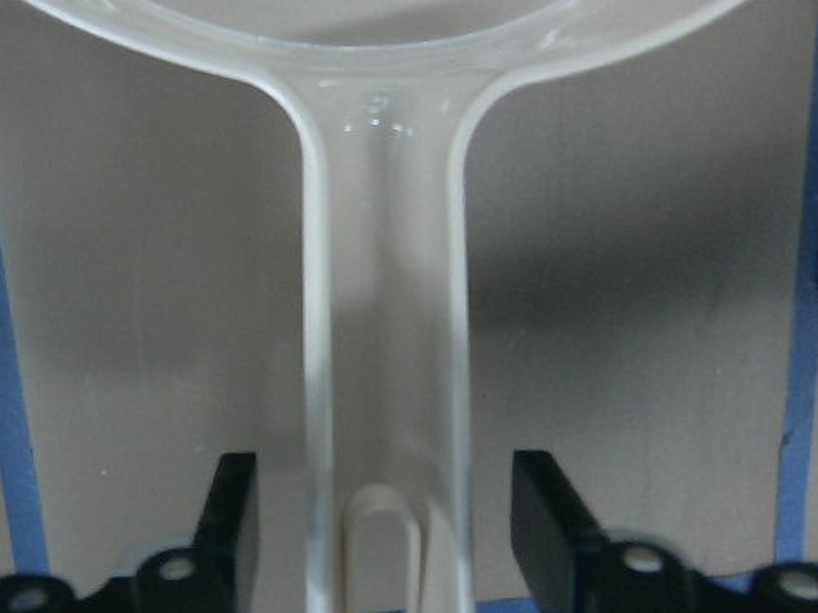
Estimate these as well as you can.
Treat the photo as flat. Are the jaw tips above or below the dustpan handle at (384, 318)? below
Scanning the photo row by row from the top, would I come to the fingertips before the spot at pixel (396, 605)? yes
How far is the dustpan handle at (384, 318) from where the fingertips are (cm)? 3
